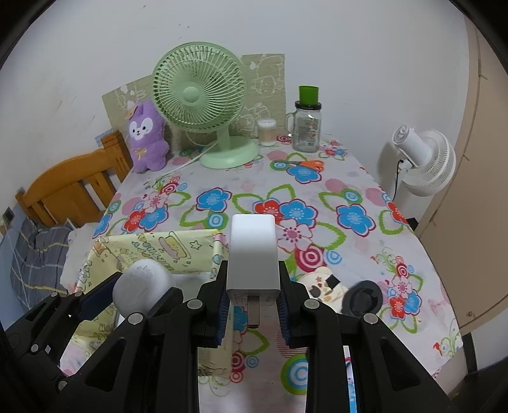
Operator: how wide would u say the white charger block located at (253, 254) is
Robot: around 1.0 inches
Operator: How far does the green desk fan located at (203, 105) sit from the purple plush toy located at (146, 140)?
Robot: around 9.6 inches
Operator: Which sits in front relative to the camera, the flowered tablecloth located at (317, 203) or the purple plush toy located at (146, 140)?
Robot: the flowered tablecloth
